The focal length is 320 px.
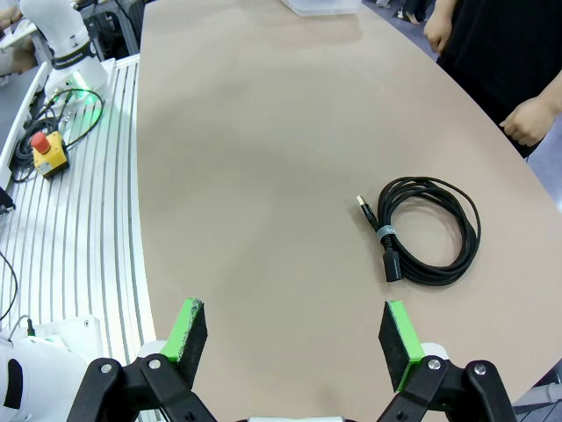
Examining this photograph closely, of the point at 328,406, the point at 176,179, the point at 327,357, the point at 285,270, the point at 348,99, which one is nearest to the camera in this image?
the point at 328,406

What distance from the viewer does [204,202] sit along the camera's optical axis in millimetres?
381

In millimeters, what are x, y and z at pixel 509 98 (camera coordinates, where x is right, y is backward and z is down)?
(529, -569, -277)

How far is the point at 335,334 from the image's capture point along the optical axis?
0.30 meters

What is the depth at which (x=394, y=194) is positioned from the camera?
36.5cm

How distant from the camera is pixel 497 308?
0.30m

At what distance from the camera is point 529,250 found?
34.1cm

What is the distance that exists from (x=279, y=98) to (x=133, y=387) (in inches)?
18.47

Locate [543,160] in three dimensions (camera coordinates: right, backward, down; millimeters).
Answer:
(1835, -1662, -402)

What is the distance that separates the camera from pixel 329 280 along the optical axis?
0.33m

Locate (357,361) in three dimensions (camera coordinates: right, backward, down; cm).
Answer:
(7.3, -28.4, 14.1)

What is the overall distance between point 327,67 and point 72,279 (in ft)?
1.98

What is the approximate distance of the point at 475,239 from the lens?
33.3 centimetres

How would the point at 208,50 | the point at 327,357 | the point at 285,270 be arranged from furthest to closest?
1. the point at 208,50
2. the point at 285,270
3. the point at 327,357

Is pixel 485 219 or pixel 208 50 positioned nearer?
pixel 485 219

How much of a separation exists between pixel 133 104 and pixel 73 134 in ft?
0.58

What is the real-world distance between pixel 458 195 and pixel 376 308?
0.20 meters

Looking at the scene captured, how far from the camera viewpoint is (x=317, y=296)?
0.32m

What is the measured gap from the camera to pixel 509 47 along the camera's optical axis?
50.2cm

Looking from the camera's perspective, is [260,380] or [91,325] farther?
[91,325]

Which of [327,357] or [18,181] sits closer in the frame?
[327,357]

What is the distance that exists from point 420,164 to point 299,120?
0.19 m

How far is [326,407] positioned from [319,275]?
5.39 inches
